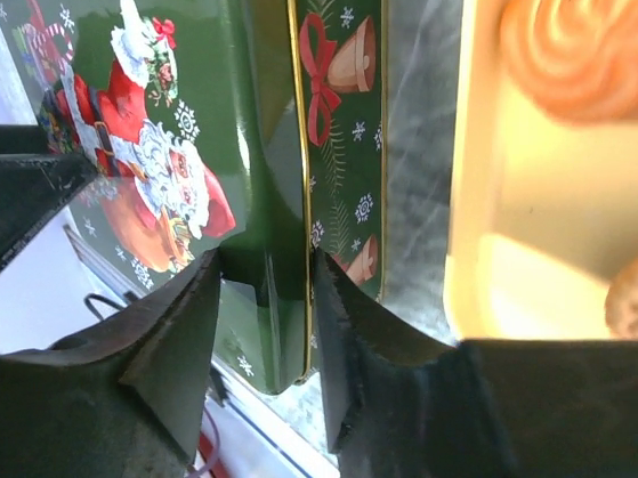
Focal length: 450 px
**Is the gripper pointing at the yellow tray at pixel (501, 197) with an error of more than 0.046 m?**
yep

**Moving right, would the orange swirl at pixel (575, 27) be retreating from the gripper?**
yep

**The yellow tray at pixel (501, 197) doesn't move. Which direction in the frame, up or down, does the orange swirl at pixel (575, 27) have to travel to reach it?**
down

